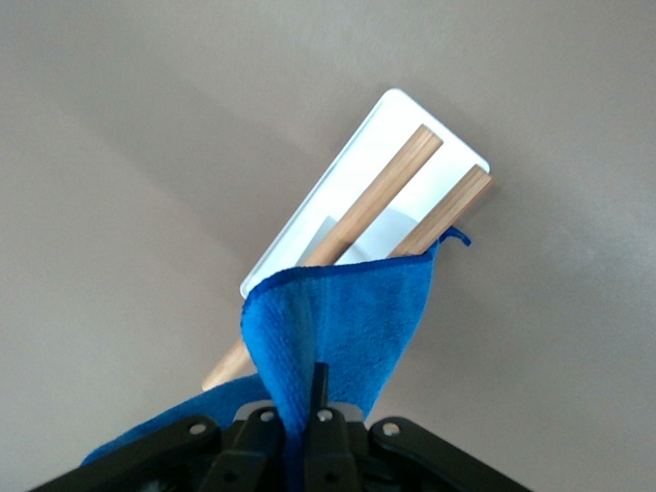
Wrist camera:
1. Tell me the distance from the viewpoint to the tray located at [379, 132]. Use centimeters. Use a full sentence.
The camera depth at the tray located at [379, 132] is 32.8 centimeters.
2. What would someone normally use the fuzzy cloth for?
Wiping or drying things
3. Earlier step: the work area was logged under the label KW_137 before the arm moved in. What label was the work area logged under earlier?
The work area was logged under the label KW_137.
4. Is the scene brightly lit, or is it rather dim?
Rather dim, with soft shadows
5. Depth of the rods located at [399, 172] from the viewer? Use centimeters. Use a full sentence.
The distance from the camera to the rods located at [399, 172] is 20.9 centimeters.
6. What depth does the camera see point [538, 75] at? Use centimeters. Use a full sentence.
The distance from the camera to point [538, 75] is 29.9 centimeters.
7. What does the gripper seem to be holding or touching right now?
A blue cloth
